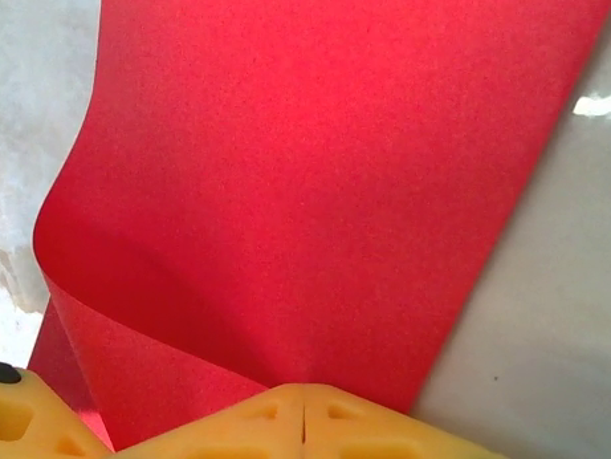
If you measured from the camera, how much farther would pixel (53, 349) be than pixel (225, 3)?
6 cm
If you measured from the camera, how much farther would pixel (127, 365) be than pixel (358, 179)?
4 cm
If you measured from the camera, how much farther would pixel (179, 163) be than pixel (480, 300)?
3 cm
